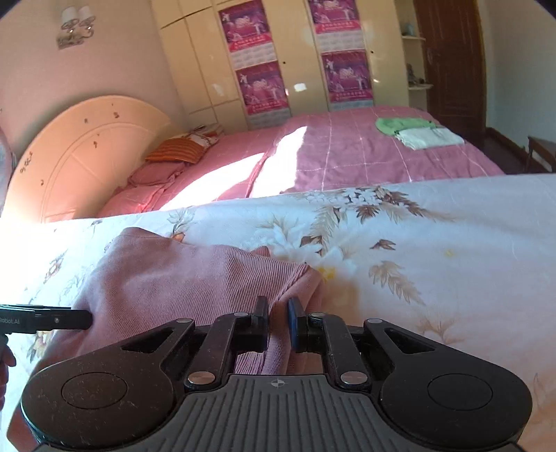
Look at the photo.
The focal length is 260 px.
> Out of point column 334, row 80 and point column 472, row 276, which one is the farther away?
Of point column 334, row 80 and point column 472, row 276, the one with the larger depth is point column 334, row 80.
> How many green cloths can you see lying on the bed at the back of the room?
Just one.
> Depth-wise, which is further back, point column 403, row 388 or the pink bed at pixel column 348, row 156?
Between point column 403, row 388 and the pink bed at pixel column 348, row 156, the more distant from the lens is the pink bed at pixel column 348, row 156.
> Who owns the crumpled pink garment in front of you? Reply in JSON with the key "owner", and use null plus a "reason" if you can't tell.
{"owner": null, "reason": "The photo doesn't show who the garment belongs to."}
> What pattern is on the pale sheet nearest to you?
It has a printed pattern of leafy sprigs.
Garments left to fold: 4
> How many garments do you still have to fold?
4 garments
